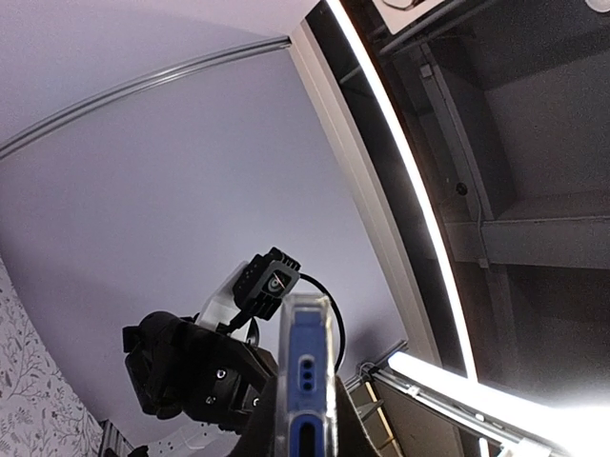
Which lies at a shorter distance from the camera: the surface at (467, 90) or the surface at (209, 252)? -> surface at (209, 252)
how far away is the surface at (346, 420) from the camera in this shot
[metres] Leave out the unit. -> 0.067
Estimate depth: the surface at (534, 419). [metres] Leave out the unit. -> 0.428
